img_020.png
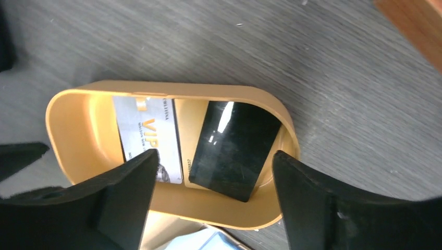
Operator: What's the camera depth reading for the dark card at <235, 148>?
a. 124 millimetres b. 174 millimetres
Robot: b
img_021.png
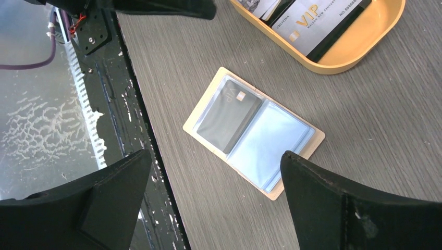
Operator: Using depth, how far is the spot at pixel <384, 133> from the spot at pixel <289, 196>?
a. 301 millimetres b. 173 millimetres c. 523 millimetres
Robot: b
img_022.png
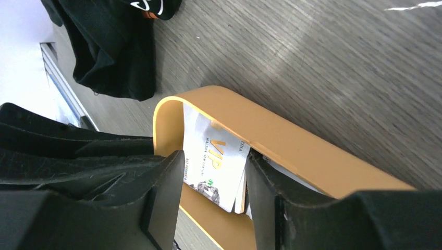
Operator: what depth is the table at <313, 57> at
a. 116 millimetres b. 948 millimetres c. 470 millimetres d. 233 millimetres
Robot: a
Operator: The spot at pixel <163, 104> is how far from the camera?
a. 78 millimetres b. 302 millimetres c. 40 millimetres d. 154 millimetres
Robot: d
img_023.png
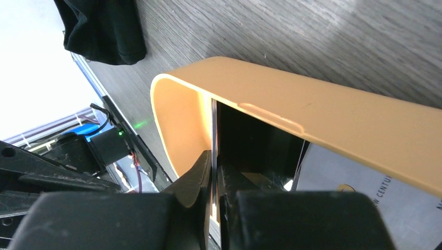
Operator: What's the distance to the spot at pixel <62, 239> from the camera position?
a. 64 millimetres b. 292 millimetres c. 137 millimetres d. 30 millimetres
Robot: d
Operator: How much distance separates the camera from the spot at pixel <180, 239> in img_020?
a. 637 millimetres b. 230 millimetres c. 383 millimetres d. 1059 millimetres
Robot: b
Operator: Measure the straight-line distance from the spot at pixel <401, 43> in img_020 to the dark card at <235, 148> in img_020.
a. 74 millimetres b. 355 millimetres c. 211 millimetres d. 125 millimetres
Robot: d
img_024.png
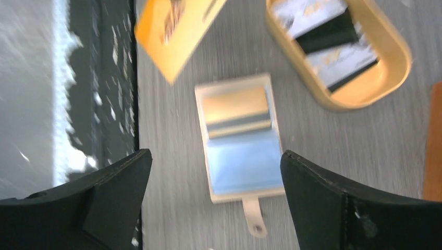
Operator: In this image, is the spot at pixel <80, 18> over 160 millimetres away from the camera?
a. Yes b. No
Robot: a
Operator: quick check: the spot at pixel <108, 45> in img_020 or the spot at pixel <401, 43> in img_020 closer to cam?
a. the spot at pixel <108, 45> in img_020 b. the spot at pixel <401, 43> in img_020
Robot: b
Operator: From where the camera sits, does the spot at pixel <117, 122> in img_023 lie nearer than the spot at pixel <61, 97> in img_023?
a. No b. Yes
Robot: b
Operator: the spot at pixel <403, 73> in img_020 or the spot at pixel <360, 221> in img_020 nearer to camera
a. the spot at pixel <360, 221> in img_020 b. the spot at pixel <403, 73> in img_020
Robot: a
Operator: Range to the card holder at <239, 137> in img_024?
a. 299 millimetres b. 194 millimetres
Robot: a
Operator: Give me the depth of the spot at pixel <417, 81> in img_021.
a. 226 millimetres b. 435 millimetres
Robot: a
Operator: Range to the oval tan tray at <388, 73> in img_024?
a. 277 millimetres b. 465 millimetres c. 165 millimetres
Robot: a
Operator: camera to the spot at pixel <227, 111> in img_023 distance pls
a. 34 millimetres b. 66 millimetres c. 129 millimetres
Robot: c
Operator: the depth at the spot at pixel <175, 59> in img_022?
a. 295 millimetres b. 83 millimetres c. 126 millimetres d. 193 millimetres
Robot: d
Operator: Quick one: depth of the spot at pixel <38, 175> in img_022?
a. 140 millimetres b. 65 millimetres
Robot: a
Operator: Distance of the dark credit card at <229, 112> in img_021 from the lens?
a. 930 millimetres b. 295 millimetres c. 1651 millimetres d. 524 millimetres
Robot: b
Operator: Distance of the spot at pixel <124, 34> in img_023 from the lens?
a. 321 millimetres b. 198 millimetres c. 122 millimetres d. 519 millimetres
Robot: b
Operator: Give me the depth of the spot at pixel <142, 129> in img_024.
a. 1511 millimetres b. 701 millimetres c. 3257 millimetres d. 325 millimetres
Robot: d
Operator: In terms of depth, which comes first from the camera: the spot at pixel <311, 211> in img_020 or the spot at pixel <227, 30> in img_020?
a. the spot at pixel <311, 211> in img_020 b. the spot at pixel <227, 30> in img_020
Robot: a
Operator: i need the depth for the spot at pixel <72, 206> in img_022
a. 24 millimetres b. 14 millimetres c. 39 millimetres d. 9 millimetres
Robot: c
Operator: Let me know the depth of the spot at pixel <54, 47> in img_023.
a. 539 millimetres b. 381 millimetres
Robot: a
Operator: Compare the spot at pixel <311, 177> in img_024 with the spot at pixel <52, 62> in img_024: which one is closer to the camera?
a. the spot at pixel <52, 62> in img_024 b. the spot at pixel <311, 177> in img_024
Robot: b
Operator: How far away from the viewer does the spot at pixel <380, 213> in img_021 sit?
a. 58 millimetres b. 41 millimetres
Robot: a
